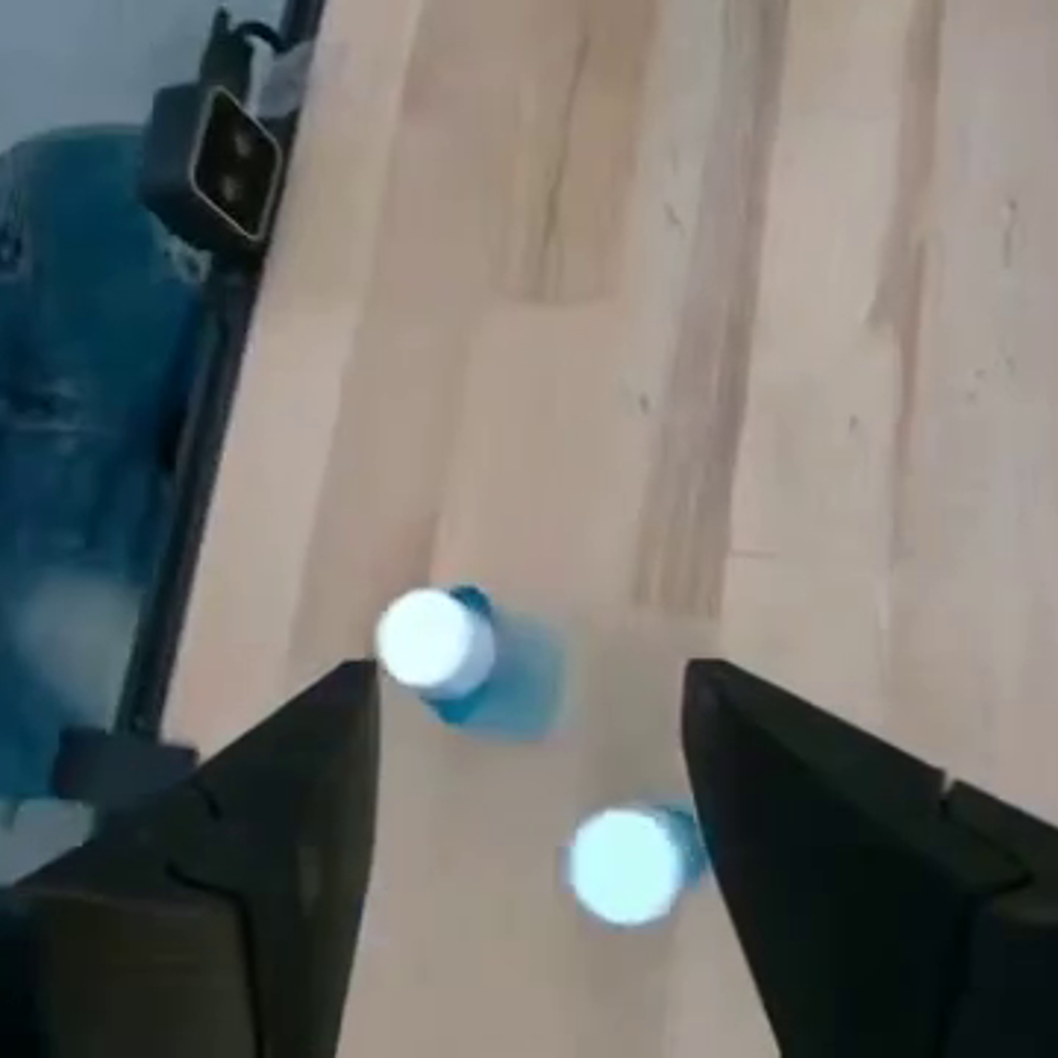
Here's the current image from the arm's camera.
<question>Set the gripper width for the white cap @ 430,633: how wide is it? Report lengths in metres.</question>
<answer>roughly 0.028 metres</answer>
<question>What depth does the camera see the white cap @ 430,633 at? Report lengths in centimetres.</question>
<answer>roughly 22.1 centimetres</answer>
